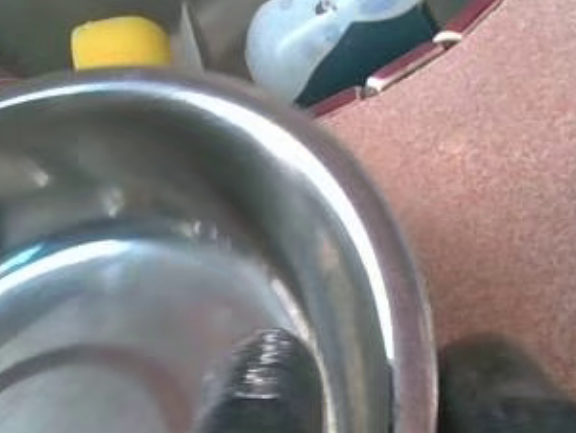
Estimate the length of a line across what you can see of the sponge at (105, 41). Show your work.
Physical span ≈ 5.0 cm
Endpoints: (71, 43), (168, 39)
Apparent span = √((168 − 71)² + (43 − 39)²) = 97 px
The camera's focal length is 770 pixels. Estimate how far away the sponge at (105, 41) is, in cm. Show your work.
Distance = focal length × physical span ÷ apparent span = 770 × 5.0 ÷ 97 = 39.7 cm
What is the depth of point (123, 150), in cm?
15.2
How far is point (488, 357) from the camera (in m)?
0.099
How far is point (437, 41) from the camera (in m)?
0.170
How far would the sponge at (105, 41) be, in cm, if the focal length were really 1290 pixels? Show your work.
Distance = focal length × physical span ÷ apparent span = 1290 × 5.0 ÷ 97 = 66.5 cm
